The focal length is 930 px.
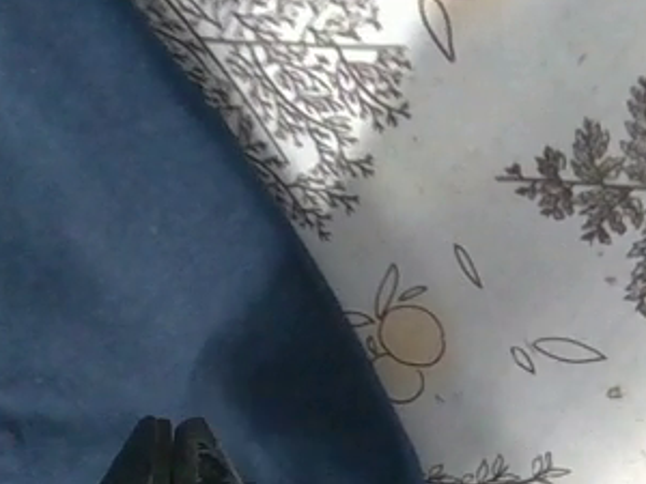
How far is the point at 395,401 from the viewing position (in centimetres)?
14.7

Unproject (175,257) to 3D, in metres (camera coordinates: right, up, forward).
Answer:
(-0.024, -0.002, 0.150)

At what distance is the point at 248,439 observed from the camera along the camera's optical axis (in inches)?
6.01

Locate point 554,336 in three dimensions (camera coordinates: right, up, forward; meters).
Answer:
(0.032, -0.013, 0.135)

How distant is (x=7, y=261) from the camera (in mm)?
162

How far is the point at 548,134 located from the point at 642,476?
0.164ft

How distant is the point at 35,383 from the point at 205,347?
1.44 inches

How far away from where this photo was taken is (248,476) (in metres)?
0.154

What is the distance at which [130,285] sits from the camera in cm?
15.5

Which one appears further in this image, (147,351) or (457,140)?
(147,351)

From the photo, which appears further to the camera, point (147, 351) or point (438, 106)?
point (147, 351)

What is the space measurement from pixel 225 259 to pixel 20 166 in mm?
41

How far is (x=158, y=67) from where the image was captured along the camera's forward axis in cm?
14.4

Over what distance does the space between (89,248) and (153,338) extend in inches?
0.75

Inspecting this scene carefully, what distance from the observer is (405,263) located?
140 millimetres

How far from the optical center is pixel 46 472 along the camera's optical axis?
0.168 meters

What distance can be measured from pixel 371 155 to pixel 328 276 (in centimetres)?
2.0

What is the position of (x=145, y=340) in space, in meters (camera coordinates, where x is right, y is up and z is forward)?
(-0.031, -0.017, 0.157)

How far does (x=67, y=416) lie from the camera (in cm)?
16.5

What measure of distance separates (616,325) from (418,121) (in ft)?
0.126
